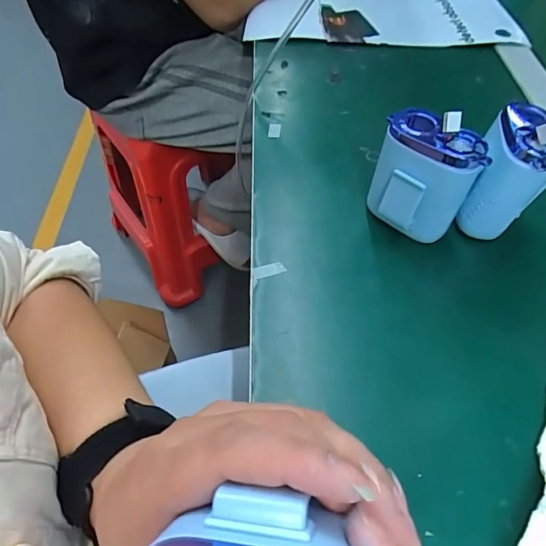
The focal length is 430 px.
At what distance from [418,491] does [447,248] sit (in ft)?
0.597

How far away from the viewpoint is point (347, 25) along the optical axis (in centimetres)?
53.9

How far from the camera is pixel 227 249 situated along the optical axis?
104.7 cm

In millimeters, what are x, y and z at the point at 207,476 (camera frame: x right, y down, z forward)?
(-20, 63, 132)

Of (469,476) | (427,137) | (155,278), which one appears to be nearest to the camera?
(469,476)

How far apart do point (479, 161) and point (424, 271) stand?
8.8cm

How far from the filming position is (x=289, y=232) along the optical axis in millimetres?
338

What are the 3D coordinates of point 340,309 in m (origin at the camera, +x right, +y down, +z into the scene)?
(0.047, 0.025, 0.299)

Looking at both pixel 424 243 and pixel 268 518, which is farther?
pixel 424 243

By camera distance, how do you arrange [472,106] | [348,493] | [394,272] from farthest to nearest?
1. [472,106]
2. [394,272]
3. [348,493]

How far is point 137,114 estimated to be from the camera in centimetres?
74.2

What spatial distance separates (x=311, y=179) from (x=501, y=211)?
0.504 feet

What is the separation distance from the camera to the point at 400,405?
25.9 cm

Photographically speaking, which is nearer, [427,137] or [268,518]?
[268,518]

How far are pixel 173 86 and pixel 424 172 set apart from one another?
534 millimetres

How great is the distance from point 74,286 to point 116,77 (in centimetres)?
52.6

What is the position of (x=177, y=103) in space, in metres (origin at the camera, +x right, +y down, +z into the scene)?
(-0.160, -0.283, 0.713)

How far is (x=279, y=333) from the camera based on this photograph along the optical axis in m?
0.287

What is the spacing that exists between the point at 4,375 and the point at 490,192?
0.316 meters

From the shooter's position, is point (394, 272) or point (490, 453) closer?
point (490, 453)

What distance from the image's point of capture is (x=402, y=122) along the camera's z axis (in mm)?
292

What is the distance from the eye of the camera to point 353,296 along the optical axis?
1.002ft

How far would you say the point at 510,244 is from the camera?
0.341m
